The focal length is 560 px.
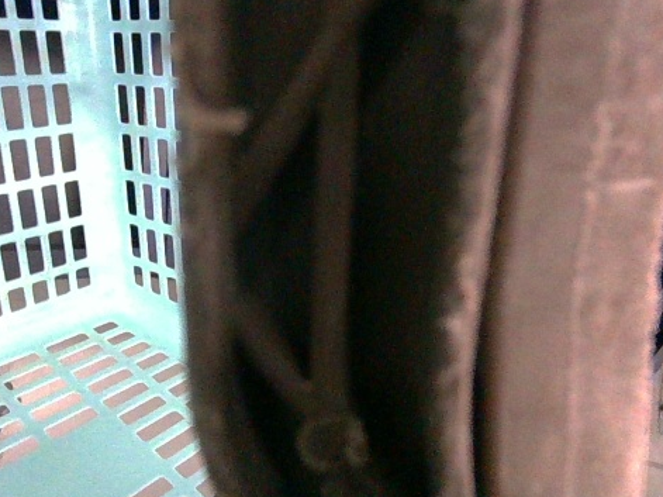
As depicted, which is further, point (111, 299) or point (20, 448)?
point (111, 299)

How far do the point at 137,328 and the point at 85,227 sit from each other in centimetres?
6.9

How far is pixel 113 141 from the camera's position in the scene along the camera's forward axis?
31.8 centimetres

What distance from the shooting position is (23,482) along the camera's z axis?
23.6 centimetres

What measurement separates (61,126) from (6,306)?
105 mm

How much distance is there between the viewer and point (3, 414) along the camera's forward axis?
0.279 meters

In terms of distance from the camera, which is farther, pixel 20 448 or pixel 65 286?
pixel 65 286

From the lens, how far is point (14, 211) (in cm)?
29.2

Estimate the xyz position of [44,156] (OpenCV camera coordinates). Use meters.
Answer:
(-0.170, -0.054, 0.324)

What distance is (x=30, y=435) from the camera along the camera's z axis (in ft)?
0.843

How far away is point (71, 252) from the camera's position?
1.065 ft

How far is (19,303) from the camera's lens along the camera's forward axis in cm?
31.9

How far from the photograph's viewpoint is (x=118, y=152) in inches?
12.57

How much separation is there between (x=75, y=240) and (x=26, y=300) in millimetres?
47

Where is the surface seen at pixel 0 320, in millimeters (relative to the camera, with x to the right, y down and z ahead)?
(-185, 40, 303)

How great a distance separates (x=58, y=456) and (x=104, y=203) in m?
0.147

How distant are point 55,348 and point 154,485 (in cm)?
12.4

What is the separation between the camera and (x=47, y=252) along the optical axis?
314 millimetres

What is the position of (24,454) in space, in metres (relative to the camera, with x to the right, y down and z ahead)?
(-0.141, 0.094, 0.249)

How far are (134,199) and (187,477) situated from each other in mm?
170
